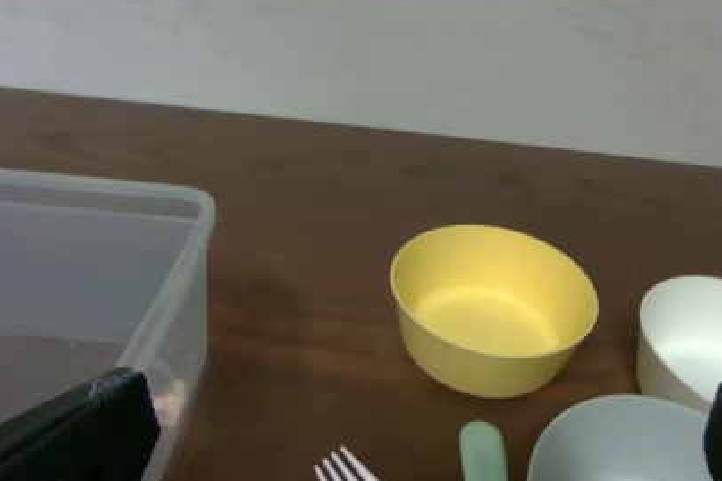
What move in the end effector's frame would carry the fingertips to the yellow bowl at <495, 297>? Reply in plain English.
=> It's 1.9 inches to the right, 5.6 inches down and 10.3 inches forward.
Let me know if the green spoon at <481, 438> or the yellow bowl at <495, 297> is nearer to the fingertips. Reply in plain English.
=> Should be the green spoon.
